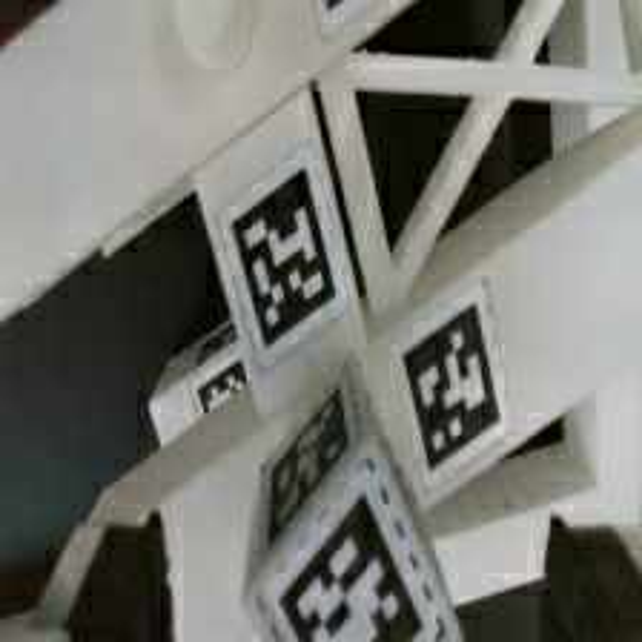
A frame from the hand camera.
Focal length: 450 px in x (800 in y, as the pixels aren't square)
Distance of the square tag @ column 451, row 376 relative to the slanting white bar @ column 391, row 75?
A. 65 mm
B. 46 mm
=> B
How wide should I open the fingers to get around the square tag @ column 451, row 376?
A. 25 mm
B. 224 mm
C. 108 mm
D. 52 mm
=> A
